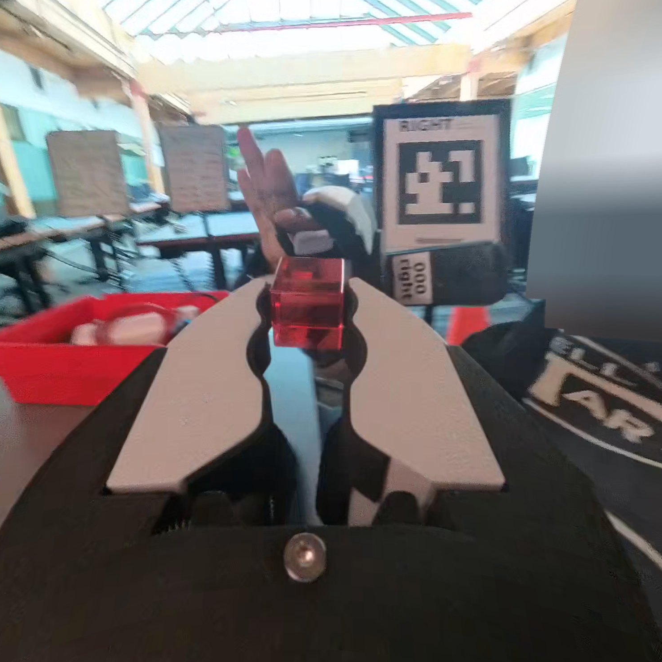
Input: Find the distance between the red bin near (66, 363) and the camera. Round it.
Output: 45 cm
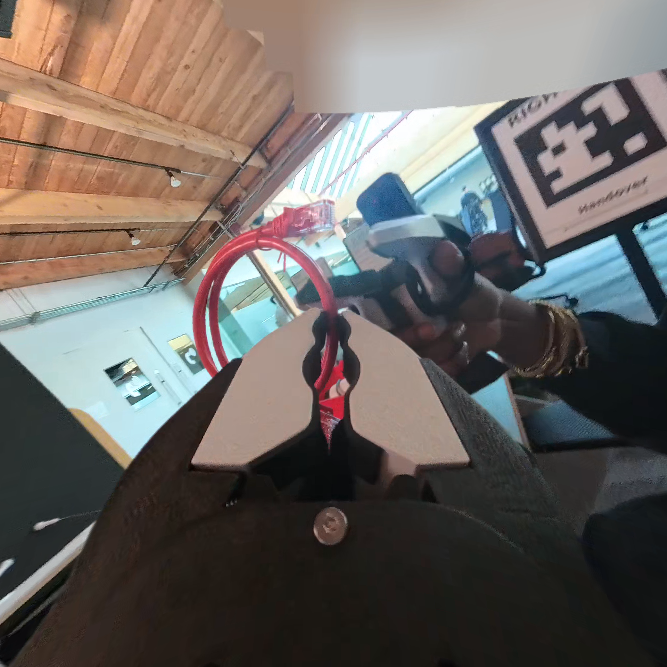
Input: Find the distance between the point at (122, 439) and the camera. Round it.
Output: 403 cm
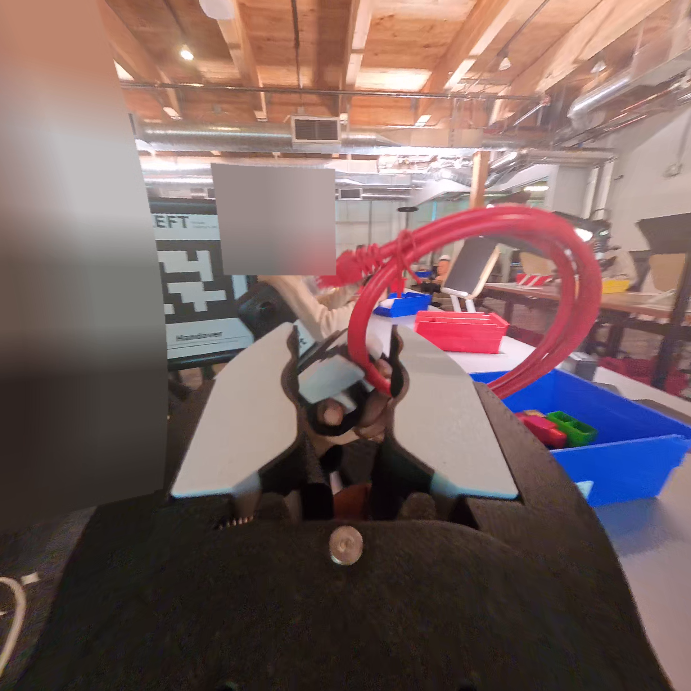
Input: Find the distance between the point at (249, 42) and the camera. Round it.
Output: 336 cm
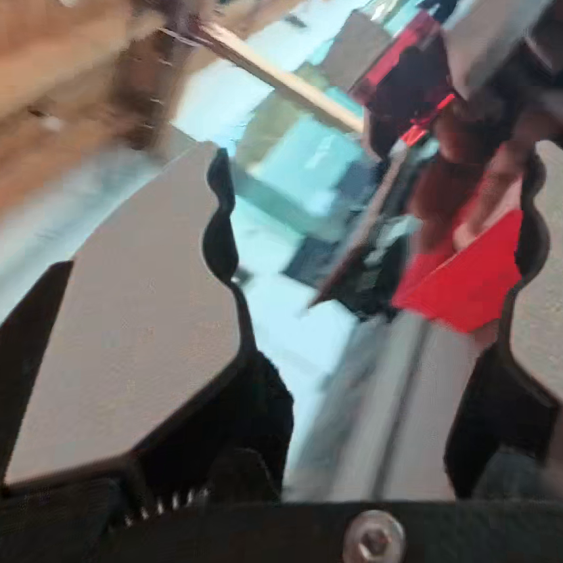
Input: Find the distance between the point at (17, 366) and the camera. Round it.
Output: 8 cm
